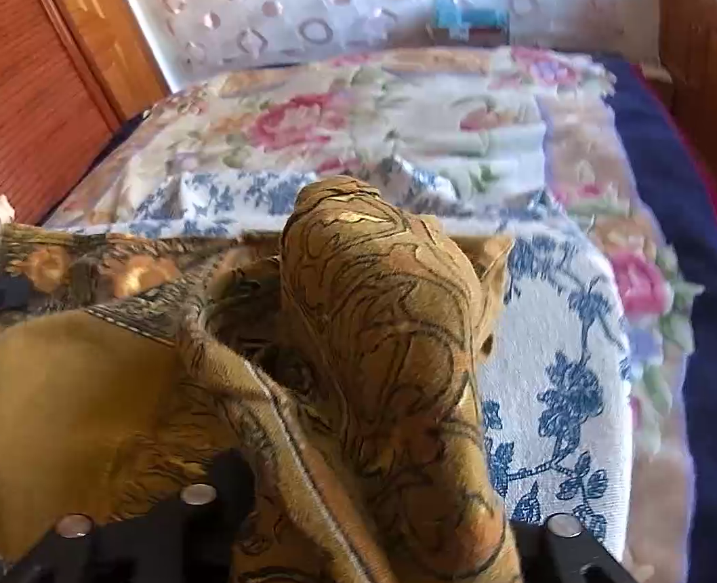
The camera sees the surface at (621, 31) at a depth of 1266 millimeters.
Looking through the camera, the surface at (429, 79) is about 929 millimeters away.
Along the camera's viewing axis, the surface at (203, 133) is 1015 millimeters out.
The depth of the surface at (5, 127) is 737 millimeters.
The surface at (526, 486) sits 115 millimeters from the camera.
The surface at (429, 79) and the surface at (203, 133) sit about 605 millimeters from each other.
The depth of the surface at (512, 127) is 733 millimeters.
